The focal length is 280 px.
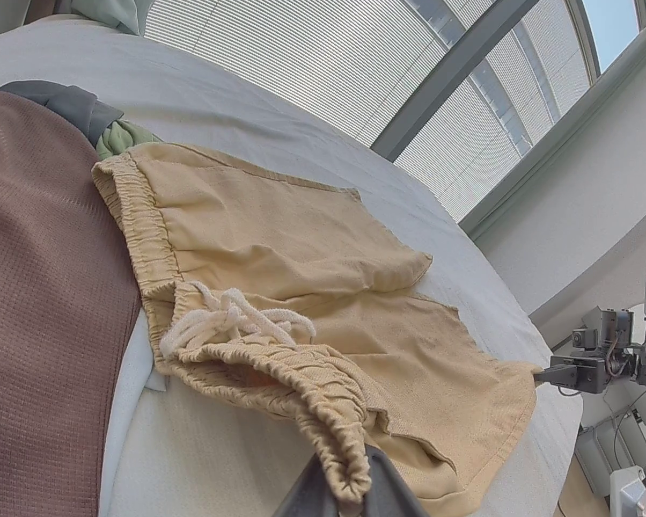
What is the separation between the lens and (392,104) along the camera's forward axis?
55.08 inches

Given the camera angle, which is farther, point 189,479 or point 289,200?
point 289,200

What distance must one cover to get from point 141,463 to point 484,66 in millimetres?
1876

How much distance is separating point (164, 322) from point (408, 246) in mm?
454

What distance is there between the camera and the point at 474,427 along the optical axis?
0.798 feet

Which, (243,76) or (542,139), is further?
(542,139)

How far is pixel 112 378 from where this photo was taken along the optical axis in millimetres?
114

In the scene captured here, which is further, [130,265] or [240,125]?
[240,125]

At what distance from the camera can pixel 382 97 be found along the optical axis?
1353 mm

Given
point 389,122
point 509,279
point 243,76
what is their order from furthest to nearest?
1. point 509,279
2. point 389,122
3. point 243,76

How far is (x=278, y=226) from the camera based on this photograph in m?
0.311

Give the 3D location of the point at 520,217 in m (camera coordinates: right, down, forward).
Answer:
(1.451, -0.352, 1.788)

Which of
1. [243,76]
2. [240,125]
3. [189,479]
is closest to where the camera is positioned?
[189,479]

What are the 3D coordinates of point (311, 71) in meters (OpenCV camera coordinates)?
(-0.061, -0.837, 1.144)

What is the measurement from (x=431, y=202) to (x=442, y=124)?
1.684 ft

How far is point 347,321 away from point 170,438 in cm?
17.8

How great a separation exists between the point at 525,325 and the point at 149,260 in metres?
1.063

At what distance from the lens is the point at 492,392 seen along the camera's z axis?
0.305 metres

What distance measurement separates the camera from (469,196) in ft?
6.204

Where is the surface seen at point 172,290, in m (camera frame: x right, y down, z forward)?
(-0.094, 0.017, 0.161)

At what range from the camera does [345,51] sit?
1119 mm

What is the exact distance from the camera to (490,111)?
56.46 inches

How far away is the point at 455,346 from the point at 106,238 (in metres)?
0.424
